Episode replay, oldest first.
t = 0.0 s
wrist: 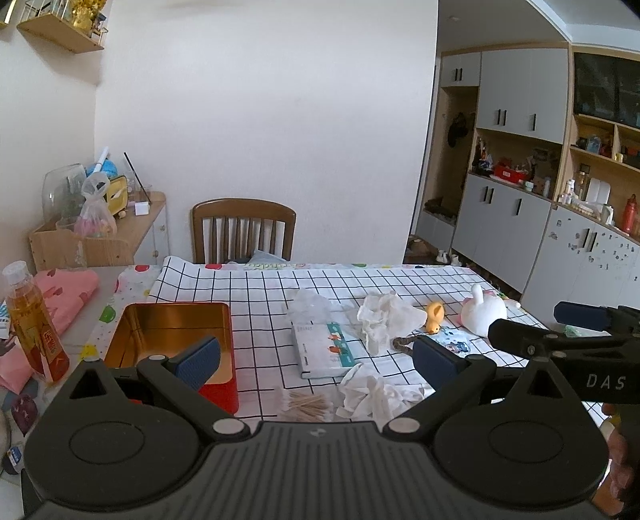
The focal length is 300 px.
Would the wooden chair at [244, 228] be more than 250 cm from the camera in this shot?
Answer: nope
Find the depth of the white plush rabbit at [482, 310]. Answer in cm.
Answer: 54.7
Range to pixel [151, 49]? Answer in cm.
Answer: 88.6
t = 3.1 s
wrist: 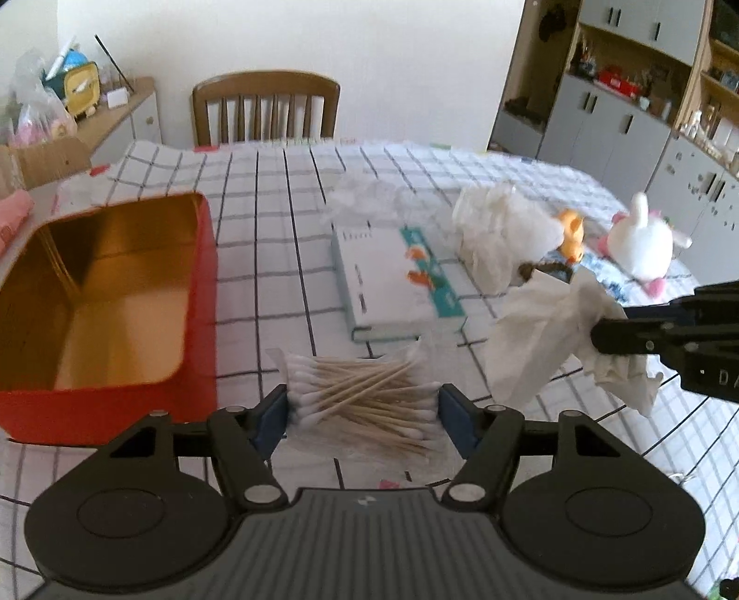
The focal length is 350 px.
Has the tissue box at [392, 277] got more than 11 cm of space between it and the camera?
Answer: yep
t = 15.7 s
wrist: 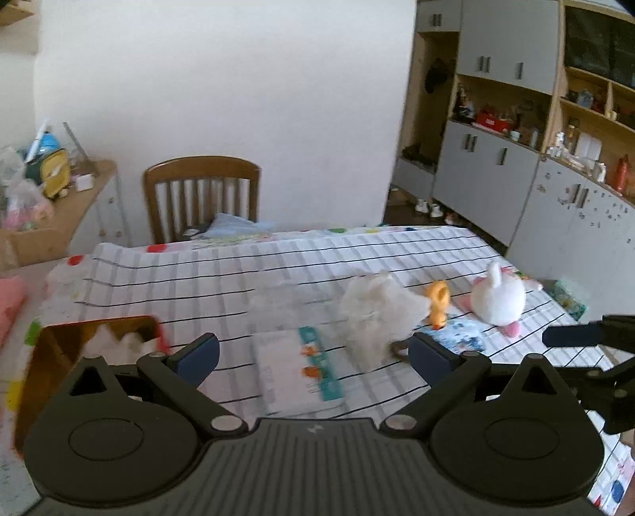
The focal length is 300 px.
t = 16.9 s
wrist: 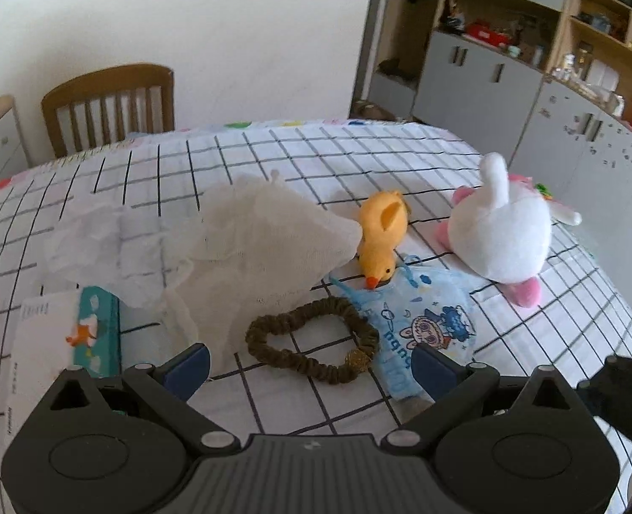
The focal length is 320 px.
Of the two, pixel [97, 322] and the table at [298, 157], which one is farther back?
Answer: table at [298, 157]
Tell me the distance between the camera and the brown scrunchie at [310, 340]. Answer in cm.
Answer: 20.2
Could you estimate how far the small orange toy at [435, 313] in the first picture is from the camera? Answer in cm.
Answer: 60.6
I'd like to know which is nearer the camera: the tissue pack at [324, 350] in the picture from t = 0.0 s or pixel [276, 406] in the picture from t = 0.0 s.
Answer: pixel [276, 406] in the picture from t = 0.0 s
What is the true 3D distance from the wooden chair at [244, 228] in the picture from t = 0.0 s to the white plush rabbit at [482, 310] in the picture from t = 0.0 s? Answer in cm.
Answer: 106.7
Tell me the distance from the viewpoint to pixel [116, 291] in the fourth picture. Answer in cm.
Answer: 19.2
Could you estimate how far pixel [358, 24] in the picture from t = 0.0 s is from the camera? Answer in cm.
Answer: 109.6
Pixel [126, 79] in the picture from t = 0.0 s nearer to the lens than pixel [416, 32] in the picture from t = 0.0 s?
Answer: yep
